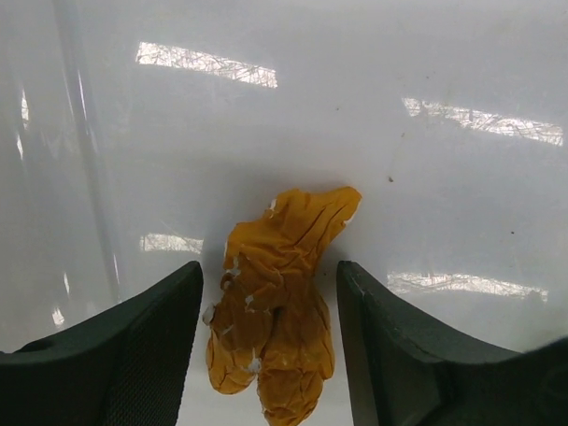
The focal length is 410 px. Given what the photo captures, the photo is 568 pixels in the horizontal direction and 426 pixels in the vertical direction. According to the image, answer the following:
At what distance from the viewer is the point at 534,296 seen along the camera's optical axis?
148mm

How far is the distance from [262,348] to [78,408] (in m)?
0.088

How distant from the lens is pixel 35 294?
0.539 ft

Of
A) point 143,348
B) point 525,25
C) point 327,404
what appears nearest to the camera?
point 143,348

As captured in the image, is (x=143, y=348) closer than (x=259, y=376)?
Yes

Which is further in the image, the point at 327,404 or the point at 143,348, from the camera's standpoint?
the point at 327,404

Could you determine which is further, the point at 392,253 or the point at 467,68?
the point at 392,253

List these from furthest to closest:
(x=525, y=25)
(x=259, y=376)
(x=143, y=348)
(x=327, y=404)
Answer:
(x=327, y=404)
(x=259, y=376)
(x=525, y=25)
(x=143, y=348)

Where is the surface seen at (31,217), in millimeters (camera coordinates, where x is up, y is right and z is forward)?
(-2, -96, 154)

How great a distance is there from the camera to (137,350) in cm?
8.3

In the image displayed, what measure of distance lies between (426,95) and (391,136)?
0.017m

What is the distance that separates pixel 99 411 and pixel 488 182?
0.130m

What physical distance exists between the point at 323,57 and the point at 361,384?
0.098m

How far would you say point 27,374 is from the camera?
0.049 meters

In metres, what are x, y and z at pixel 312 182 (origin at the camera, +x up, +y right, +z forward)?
(0.011, 0.010, 0.142)

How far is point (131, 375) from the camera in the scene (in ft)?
0.263

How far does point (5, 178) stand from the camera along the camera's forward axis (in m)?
0.150

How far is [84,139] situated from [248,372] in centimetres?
10.2

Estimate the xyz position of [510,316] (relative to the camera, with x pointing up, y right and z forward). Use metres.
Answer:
(-0.039, 0.086, 0.151)

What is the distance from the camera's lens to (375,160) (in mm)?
138

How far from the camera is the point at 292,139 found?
0.138 metres

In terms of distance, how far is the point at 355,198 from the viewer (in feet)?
0.447

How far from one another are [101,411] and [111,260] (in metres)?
0.098
